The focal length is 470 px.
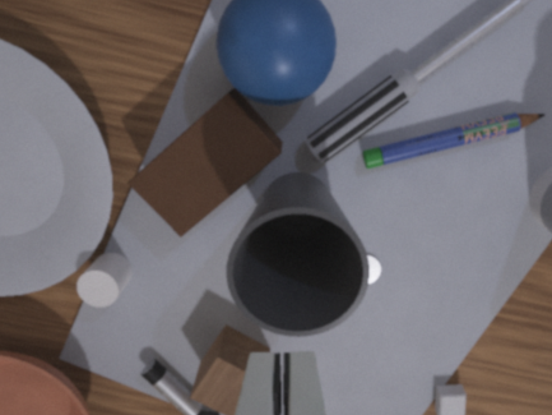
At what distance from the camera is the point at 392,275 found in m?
0.323

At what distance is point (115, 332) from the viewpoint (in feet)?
1.139

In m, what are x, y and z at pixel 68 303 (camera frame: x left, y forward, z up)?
(0.146, 0.344, -0.067)

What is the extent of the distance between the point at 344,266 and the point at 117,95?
0.172 meters

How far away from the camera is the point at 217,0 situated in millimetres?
270

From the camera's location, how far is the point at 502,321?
0.335 meters

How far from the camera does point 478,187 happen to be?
0.300 meters

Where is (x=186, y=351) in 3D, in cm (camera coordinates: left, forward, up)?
(6.4, 35.0, -10.5)

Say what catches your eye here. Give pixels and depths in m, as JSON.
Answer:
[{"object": "screwdriver", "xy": [403, 86], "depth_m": 0.264}, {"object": "marker", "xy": [448, 139], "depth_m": 0.279}, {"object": "cap", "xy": [105, 280], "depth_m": 0.303}, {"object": "cube", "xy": [225, 370], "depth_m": 0.310}, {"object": "cup", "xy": [297, 261], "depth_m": 0.286}, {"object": "block", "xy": [208, 162], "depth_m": 0.267}]

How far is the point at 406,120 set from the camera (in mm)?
288

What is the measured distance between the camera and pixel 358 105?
27.3 centimetres

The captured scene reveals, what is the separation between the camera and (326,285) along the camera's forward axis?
0.834ft
